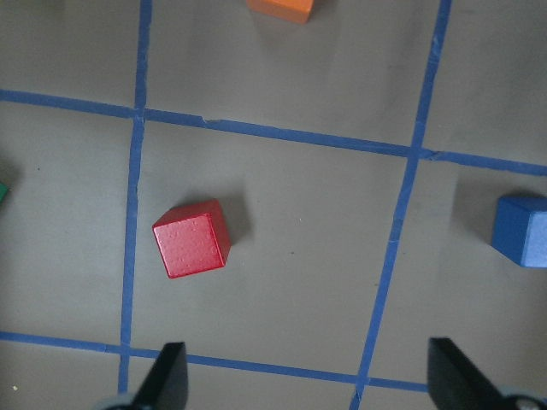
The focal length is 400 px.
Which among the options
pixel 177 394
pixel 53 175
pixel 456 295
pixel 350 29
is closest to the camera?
pixel 177 394

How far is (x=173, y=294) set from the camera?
1.262ft

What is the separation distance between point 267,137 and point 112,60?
14.4 cm

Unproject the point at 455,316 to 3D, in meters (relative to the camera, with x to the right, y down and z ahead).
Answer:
(0.179, 0.109, 0.392)

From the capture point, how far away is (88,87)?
0.337 metres

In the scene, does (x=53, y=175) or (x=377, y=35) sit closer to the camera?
(x=377, y=35)

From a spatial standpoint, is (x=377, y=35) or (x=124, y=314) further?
(x=124, y=314)

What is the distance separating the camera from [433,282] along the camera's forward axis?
383mm

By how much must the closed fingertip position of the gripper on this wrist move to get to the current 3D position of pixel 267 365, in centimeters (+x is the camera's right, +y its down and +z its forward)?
(-1.9, 10.5, 24.6)

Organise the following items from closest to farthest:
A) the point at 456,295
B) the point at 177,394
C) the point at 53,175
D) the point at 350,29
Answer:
the point at 177,394, the point at 350,29, the point at 53,175, the point at 456,295

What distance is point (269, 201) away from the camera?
1.187 ft

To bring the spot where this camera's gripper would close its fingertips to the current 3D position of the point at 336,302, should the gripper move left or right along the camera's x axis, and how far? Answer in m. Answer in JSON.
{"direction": "right", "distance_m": 0.048}

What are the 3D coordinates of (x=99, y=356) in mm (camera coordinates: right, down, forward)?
(-177, 152, 401)

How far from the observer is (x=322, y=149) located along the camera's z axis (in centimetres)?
35.0

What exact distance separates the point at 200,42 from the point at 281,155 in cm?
11.6

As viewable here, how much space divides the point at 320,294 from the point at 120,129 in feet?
0.782

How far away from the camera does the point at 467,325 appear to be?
395 millimetres

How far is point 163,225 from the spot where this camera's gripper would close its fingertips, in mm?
191

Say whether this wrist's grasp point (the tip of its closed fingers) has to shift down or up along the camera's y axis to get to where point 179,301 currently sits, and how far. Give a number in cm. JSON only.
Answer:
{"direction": "down", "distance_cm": 3.5}

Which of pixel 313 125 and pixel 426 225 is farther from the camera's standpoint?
pixel 426 225

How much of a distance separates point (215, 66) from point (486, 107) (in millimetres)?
234

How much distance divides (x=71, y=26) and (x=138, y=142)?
106 mm

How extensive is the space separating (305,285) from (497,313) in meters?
0.194

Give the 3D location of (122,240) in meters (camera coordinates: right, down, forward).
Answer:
(-0.142, 0.032, 0.370)

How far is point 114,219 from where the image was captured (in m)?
0.365

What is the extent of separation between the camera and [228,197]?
0.361 meters

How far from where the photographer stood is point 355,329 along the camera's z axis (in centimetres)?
39.6
